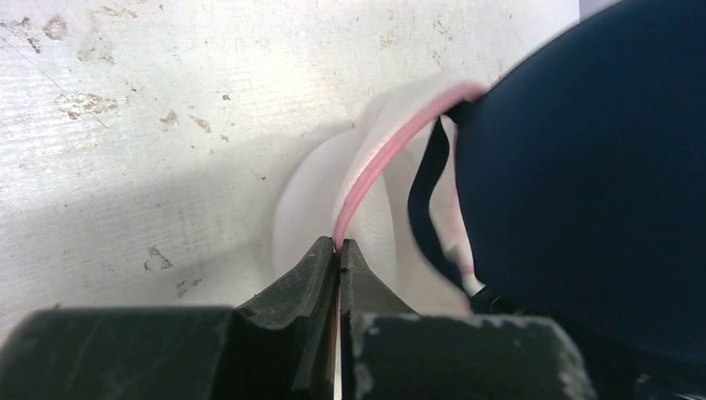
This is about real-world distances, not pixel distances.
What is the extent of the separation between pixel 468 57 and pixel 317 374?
0.348 meters

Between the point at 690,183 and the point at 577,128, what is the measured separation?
0.105ft

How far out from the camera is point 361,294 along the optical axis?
86 mm

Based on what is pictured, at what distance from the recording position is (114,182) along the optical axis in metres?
0.169

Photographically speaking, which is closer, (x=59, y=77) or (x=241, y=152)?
(x=59, y=77)

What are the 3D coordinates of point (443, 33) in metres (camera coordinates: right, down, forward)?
(0.083, -0.154, 0.324)

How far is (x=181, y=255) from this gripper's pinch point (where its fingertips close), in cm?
9.4

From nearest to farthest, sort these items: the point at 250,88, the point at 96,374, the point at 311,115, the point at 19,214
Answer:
the point at 96,374, the point at 19,214, the point at 250,88, the point at 311,115

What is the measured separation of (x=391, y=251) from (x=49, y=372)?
0.850ft

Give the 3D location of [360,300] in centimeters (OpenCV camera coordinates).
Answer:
(0.2, 2.2, 8.2)

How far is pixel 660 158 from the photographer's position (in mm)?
100

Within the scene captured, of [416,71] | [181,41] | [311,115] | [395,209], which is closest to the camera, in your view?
[181,41]

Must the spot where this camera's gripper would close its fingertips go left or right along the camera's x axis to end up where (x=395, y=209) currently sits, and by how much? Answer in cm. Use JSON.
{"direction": "right", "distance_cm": 4.0}

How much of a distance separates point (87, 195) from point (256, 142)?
0.291 feet

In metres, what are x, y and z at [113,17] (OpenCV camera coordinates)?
(-0.111, -0.087, 0.166)

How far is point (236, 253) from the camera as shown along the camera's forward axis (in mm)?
209

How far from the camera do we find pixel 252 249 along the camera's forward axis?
216mm

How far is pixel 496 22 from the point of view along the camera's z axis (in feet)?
1.250

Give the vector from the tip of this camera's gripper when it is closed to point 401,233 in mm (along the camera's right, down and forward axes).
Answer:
(45, 6, 137)

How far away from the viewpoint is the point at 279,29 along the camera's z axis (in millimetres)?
220

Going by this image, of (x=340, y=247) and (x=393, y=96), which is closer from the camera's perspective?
(x=340, y=247)

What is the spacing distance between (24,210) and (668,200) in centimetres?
23.2

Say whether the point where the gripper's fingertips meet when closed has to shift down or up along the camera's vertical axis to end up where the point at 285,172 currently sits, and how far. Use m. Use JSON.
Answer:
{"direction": "up", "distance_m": 0.037}

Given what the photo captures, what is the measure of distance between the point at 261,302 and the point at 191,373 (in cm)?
5.2

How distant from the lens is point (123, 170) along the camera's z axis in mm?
171

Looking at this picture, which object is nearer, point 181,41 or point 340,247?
point 340,247

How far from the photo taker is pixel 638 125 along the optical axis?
0.101m
